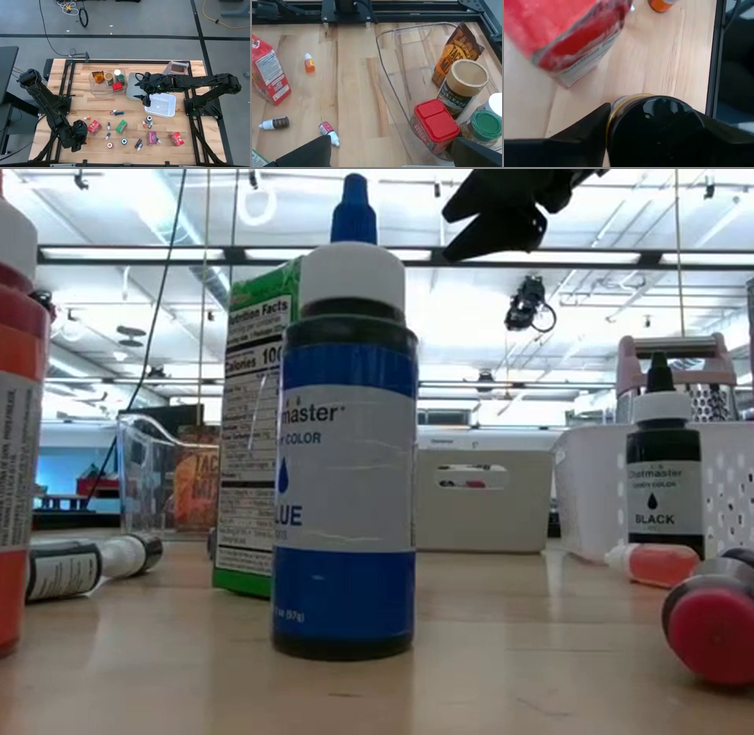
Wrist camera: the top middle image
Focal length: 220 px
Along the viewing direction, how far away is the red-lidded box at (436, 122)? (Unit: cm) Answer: 31.1
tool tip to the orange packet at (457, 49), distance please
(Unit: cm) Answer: 34.2
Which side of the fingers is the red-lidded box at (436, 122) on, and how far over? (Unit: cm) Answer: 7.6 right
